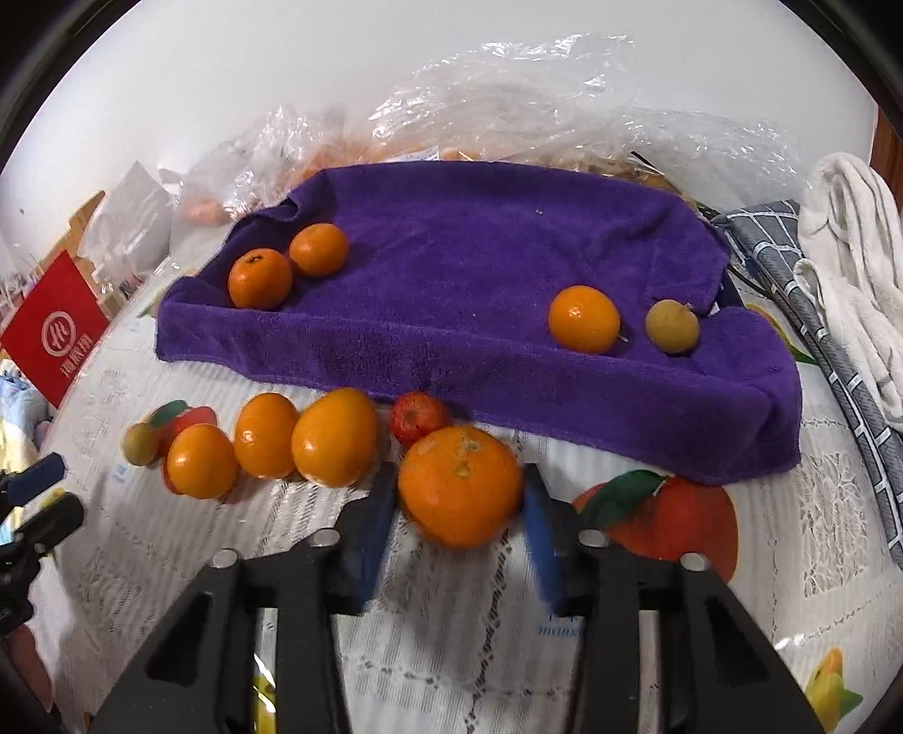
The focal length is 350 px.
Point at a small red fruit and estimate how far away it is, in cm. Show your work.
Pixel: (419, 416)
Opposite edges: (390, 431), (441, 401)
Size in pixels = √((441 − 390)² + (431 − 401)²) = 59 px
Physical size ≈ 2.2 cm
Depth = focal length × physical size / size in pixels = 350 × 2.2 / 59 = 13.1 cm
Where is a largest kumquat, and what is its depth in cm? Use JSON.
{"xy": [334, 438], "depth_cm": 11.4}
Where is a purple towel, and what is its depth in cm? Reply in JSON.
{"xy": [480, 254], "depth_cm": 21.1}
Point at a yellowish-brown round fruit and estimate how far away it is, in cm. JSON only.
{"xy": [673, 326], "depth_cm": 14.1}
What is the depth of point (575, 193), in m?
0.233
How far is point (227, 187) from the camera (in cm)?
27.6
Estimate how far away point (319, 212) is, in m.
0.256
